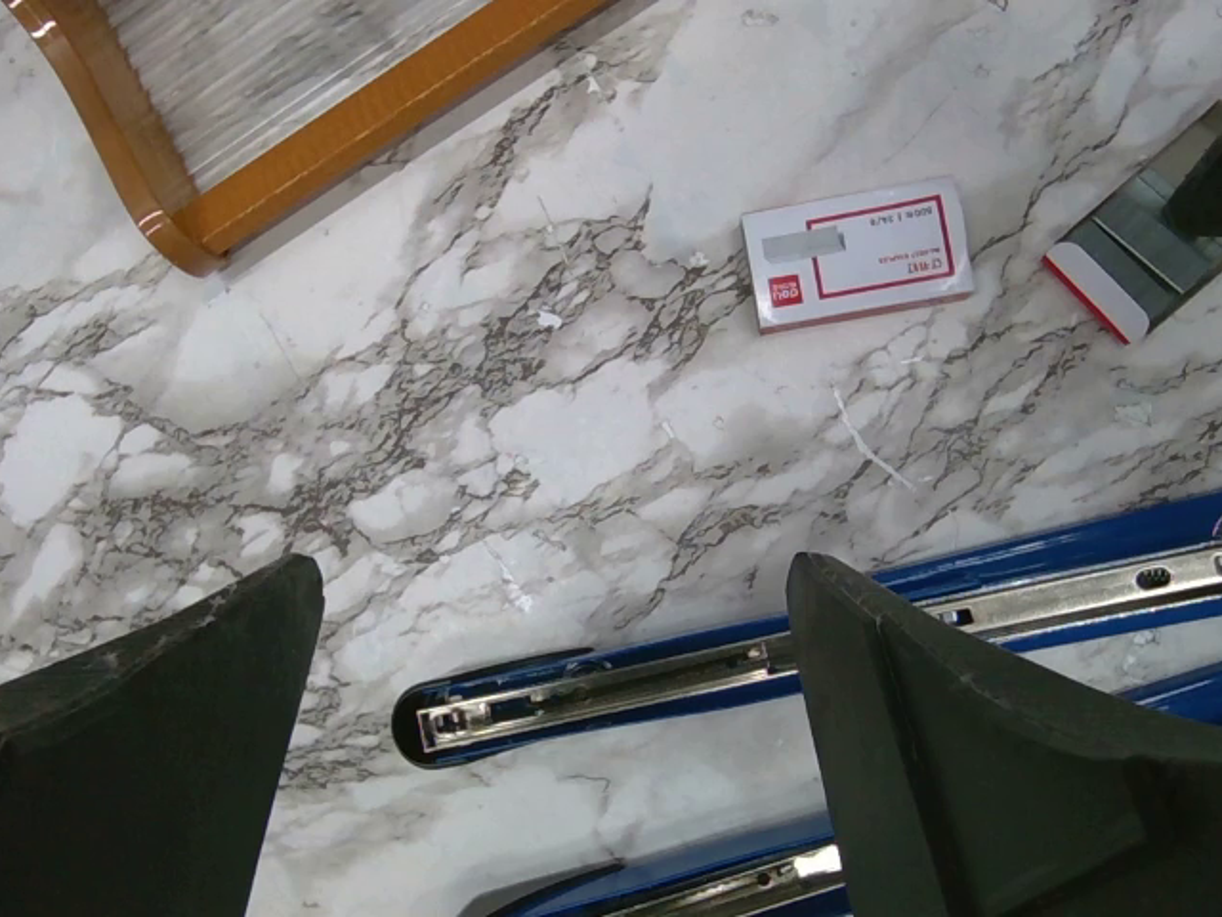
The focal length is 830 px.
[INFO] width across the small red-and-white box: 0.04 metres.
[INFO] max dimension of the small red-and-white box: 0.07 metres.
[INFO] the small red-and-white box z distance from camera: 0.27 metres.
